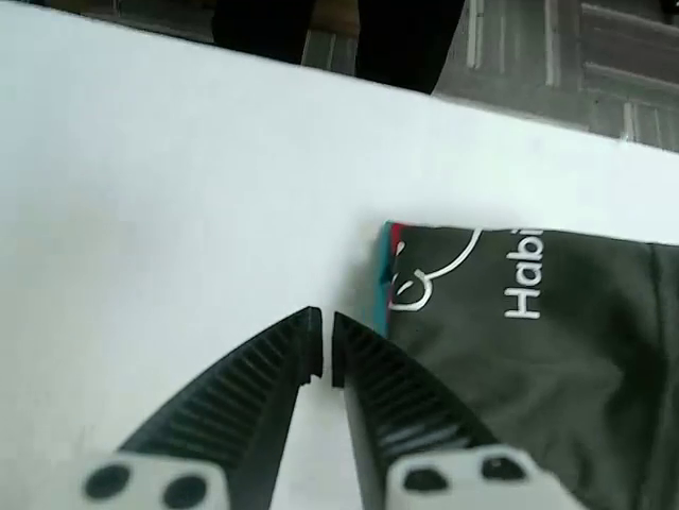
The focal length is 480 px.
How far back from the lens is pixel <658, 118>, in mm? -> Its depth is about 1342 millimeters.
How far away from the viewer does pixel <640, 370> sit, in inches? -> Pixel <640, 370> sits about 10.0 inches away.
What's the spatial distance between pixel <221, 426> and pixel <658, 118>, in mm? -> 1591 millimeters
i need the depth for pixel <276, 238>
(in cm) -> Depth: 33.5 centimeters.
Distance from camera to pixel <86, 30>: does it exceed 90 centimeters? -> nope
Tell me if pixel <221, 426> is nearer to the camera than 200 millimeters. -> yep
